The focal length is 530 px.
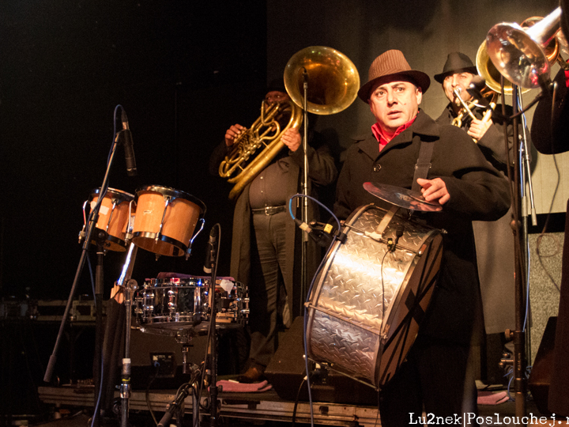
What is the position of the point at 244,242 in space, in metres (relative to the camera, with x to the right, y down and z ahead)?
(-0.32, 0.23, 4.27)

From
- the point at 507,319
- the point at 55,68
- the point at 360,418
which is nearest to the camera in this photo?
the point at 360,418

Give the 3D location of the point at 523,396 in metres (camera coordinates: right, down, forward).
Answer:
(0.73, 0.56, 1.63)

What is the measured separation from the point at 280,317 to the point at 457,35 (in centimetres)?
269

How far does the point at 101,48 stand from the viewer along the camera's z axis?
5.32 metres

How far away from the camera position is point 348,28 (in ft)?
15.5

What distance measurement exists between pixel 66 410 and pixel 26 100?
9.48 feet

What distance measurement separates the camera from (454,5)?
4320 millimetres

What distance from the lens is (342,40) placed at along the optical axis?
4740mm

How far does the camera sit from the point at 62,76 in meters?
5.21

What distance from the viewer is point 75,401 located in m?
4.00

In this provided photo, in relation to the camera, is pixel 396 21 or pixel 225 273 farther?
pixel 225 273

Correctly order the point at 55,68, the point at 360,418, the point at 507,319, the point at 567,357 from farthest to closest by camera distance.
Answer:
the point at 55,68 → the point at 507,319 → the point at 360,418 → the point at 567,357

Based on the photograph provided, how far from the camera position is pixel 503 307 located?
3.88m

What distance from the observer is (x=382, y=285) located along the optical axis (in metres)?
1.98

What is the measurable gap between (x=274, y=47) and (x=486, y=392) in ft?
11.3

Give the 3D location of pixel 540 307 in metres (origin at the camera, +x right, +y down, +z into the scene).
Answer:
(1.94, 0.71, 4.08)

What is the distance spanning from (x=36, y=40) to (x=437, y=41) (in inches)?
145

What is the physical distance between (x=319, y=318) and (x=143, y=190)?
1.80 m

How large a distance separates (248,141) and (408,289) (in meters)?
2.92

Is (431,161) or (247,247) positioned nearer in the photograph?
(431,161)

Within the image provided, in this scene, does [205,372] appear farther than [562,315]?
Yes

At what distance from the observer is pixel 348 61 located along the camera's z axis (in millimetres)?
4099
